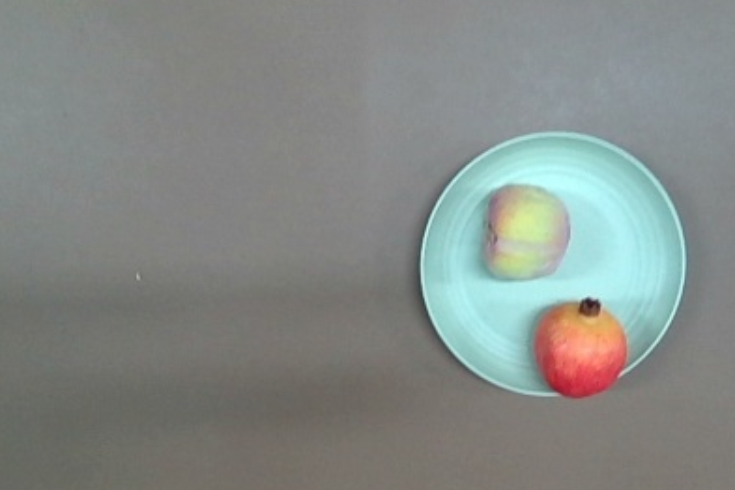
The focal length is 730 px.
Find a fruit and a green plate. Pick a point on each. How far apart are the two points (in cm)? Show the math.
Fruit: pixel (578, 335), depth: about 58.6 cm
Green plate: pixel (623, 260), depth: about 63.1 cm
Gap in the image plane: about 7.8 cm
Depth gap = 63.1 - 58.6 = 4.5 cm
Distance = sqrt(gap in the image plane^2 + depth gap^2) = sqrt(7.8^2 + 4.5^2) = 9.0 cm
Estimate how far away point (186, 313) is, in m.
0.649
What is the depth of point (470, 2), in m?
0.607
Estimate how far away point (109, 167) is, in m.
0.630
